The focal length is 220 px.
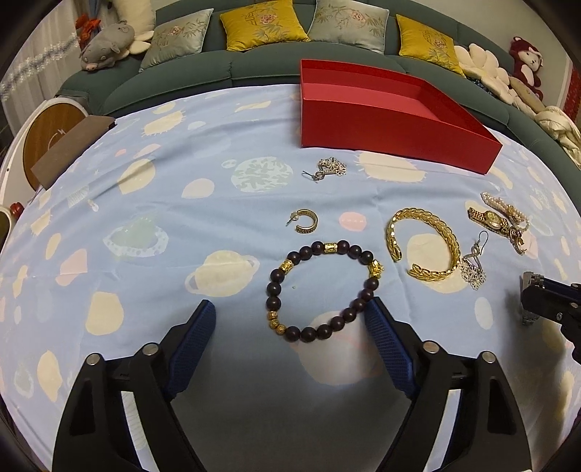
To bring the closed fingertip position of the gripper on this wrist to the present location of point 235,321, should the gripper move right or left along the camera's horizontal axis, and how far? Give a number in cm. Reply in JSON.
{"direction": "left", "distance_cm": 3.0}

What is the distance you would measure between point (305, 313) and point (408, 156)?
7.40 inches

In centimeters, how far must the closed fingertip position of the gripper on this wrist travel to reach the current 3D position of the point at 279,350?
3.3

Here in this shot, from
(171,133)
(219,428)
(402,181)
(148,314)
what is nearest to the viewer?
(219,428)

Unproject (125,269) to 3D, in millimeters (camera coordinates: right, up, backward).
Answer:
(-118, -18, -127)

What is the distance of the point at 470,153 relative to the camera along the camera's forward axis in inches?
6.90

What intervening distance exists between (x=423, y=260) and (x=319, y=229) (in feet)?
0.242

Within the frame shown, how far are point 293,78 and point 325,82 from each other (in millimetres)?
481

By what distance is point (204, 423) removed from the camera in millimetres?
79

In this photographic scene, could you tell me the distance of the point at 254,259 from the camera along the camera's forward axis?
0.440 ft

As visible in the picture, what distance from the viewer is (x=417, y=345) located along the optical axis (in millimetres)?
71

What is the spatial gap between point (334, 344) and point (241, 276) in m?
0.064

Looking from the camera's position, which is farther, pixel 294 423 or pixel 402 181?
pixel 402 181

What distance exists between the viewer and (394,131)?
174 millimetres

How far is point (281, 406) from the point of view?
0.087 meters

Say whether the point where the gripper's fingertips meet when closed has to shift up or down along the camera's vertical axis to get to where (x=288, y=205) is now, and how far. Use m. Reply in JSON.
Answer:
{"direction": "up", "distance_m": 0.062}

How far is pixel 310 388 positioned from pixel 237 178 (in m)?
0.159

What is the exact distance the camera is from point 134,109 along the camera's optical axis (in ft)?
2.282

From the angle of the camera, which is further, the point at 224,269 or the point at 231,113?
the point at 231,113

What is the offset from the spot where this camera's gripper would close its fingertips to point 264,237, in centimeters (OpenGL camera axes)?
(-1.8, 3.9, -1.3)

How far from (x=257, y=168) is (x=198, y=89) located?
82.0cm

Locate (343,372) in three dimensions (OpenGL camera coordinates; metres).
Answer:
(0.026, -0.064, -0.097)

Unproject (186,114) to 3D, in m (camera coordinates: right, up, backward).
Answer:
(-0.156, 0.193, -0.268)

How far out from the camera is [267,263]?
0.133 meters

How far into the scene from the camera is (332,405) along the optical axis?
87 millimetres

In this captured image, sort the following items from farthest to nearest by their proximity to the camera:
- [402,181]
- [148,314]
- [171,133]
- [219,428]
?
[171,133] → [402,181] → [148,314] → [219,428]

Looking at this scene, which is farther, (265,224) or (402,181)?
(402,181)
